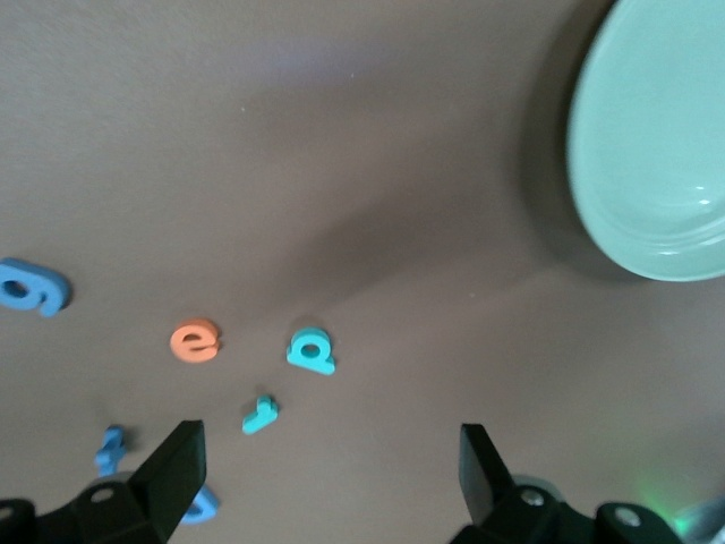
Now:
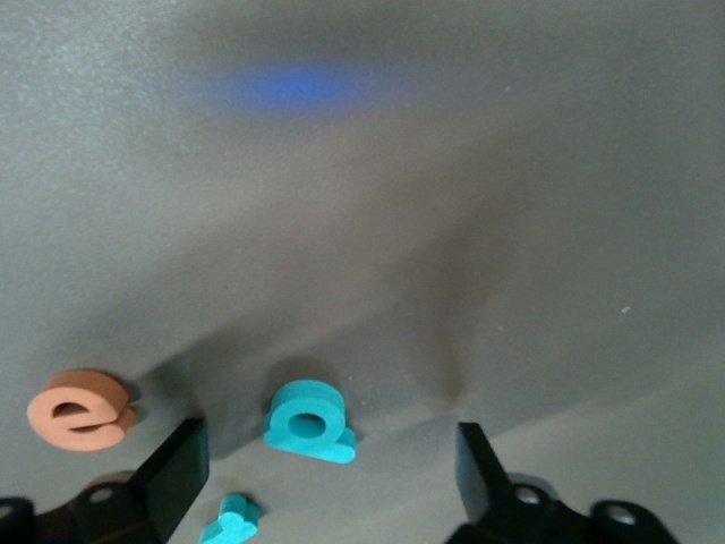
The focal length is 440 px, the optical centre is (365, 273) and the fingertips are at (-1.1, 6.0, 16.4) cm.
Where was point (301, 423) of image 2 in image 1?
[307, 349]
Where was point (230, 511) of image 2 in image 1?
[263, 402]
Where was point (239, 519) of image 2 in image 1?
[268, 408]
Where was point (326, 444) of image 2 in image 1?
[319, 362]
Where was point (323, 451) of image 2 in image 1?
[317, 366]
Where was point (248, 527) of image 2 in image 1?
[273, 413]
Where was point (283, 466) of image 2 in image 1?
[294, 376]
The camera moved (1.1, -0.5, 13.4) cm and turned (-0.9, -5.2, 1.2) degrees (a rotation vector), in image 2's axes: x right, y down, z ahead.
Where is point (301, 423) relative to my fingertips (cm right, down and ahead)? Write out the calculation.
In image 1: (307, 349)
Lens distortion: small
Without the rotation = (307, 349) rotated by (0.9, 5.2, -1.2) degrees = (349, 342)
Shift in y = 342 - 423 = -81 px
Pixels from centre = 342 - 273 = 69 px
Depth = (focal length * move down - pixels from centre * move ahead) / shift = (440 * (-0.5) - 69 * 13.4) / (-81) = (-220 - 924.6) / (-81) = -1144.6 / (-81) = 14.1 cm
Right of the camera = (x - centre x) * depth / focal length = (301 - 365) * 14.1 / 440 = -2.1 cm
Down from the camera = (y - centre y) * depth / focal length = (423 - 273) * 14.1 / 440 = 4.8 cm
Offset = (right, down, depth) - fingertips = (-2.1, 4.8, 14.1) - (-1.1, 6.0, 16.4) = (-1.0, -1.2, -2.3) cm
Would closing now pinch that exact spot? maybe
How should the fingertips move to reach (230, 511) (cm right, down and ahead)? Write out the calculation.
In image 1: (263, 402)
Lens distortion: small
Without the rotation = (263, 402) rotated by (0.9, 5.2, -1.2) degrees = (307, 394)
Shift in y = 394 - 511 = -117 px
Pixels from centre = 394 - 273 = 121 px
Depth = (focal length * move down - pixels from centre * move ahead) / shift = (440 * (-0.5) - 121 * 13.4) / (-117) = (-220 - 1621.4) / (-117) = -1841.4 / (-117) = 15.7 cm
Right of the camera = (x - centre x) * depth / focal length = (230 - 365) * 15.7 / 440 = -4.8 cm
Down from the camera = (y - centre y) * depth / focal length = (511 - 273) * 15.7 / 440 = 8.5 cm
Offset = (right, down, depth) - fingertips = (-4.8, 8.5, 15.7) - (-1.1, 6.0, 16.4) = (-3.7, 2.5, -0.7) cm
Would closing now pinch that exact spot? no
